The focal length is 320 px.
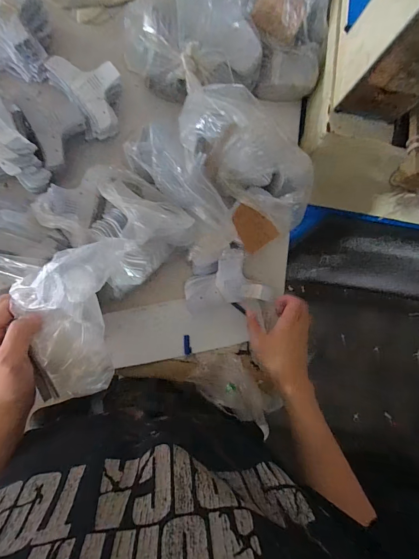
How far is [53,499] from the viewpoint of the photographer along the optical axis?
0.264m

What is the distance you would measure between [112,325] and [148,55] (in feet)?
1.575

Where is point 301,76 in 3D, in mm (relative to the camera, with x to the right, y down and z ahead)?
(170, -377, 590)

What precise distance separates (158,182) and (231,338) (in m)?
0.391

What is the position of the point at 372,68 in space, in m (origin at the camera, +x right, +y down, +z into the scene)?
(0.223, -0.288, 0.436)

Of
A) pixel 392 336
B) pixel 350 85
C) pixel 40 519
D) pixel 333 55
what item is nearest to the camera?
pixel 40 519

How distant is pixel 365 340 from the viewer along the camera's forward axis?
1.550 meters

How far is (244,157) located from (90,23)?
42.7 centimetres

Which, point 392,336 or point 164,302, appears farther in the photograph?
point 392,336

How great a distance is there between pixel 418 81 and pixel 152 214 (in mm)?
420

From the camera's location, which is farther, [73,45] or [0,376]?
[73,45]

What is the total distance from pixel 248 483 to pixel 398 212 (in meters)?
0.668

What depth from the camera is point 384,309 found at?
1.508 metres

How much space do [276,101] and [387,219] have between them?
373 mm

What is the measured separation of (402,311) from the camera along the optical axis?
1478 millimetres

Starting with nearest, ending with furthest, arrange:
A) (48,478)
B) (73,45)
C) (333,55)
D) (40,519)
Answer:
(40,519)
(48,478)
(333,55)
(73,45)

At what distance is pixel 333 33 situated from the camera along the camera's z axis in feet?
1.805

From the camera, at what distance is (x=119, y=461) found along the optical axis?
0.294 metres

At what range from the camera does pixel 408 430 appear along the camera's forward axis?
150.1 cm

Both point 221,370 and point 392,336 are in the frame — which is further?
point 392,336

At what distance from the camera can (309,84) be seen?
1.978 ft

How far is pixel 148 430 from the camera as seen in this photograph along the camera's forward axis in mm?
321

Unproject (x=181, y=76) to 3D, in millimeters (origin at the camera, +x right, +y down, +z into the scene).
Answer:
(-49, -358, 562)
